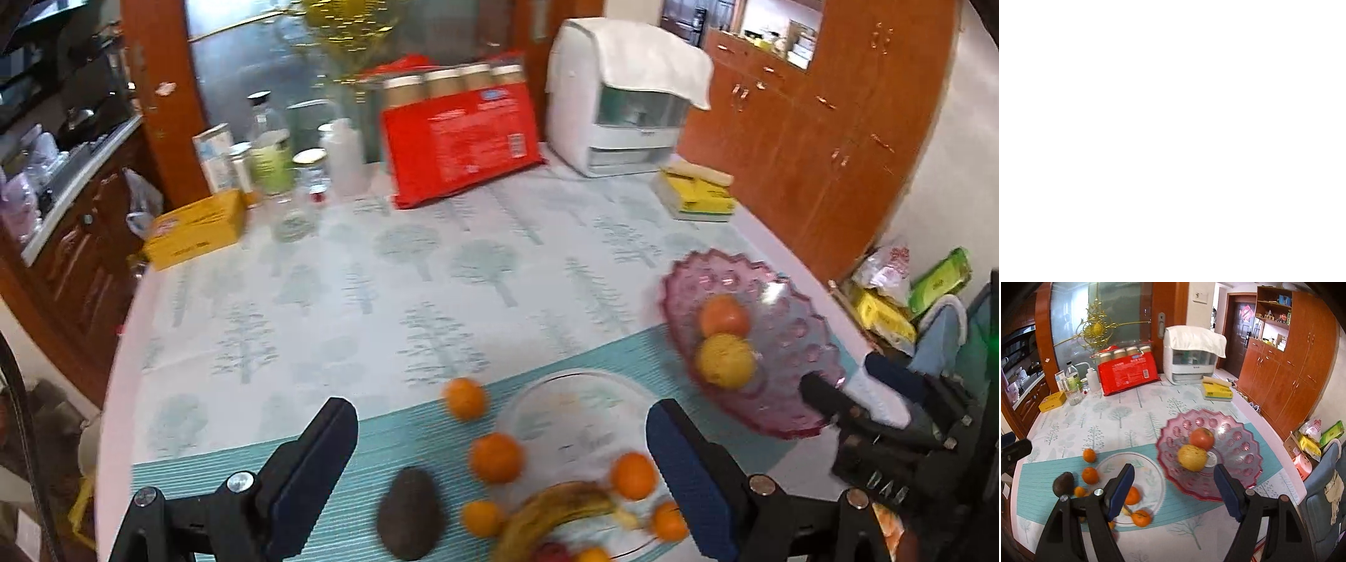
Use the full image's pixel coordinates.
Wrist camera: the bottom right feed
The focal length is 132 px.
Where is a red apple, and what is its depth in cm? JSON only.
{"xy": [1202, 438], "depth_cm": 33.7}
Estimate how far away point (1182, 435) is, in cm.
37.7
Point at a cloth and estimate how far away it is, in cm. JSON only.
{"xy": [1197, 339], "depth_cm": 48.0}
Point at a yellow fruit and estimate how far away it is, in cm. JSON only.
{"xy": [1192, 457], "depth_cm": 28.7}
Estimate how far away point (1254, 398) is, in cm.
184.4
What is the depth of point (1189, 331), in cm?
46.8
